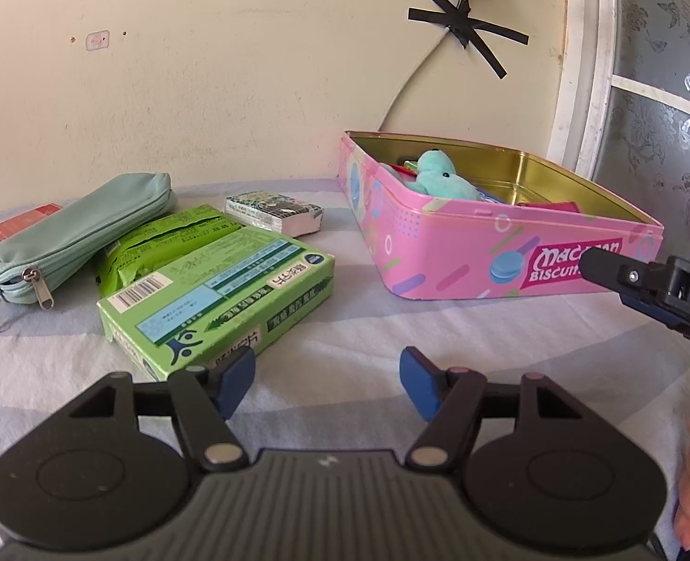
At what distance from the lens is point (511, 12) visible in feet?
1.307

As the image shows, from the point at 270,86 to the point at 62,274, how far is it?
336mm

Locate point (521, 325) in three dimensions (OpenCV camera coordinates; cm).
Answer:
(12.0, 3.1, 21.5)

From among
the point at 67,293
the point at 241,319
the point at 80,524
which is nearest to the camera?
the point at 80,524

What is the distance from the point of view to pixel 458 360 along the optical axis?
18.5 centimetres

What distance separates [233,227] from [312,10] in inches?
12.61

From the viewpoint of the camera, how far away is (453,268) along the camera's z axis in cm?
21.9

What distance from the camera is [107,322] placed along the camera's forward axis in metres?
0.156

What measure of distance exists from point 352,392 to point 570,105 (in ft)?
2.122

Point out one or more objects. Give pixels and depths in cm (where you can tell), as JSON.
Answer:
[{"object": "orange box", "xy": [24, 219]}, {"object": "teal zip pouch", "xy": [78, 238], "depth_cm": 19.5}, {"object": "green box", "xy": [218, 294], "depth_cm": 17.3}, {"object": "open pink biscuit tin", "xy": [452, 256], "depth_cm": 21.5}, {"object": "teal plush toy", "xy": [442, 179], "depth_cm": 28.1}, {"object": "white-framed patterned glass panel", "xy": [653, 88]}]

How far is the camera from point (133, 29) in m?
0.288

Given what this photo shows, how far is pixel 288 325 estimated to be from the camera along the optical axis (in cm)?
19.3

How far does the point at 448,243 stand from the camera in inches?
8.24

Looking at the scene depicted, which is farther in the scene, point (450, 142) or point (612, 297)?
point (450, 142)

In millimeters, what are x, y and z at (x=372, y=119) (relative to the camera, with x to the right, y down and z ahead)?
(41, -226, 454)

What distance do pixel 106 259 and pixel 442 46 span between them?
500 mm

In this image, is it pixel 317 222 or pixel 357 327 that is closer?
pixel 357 327

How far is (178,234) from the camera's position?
235 millimetres
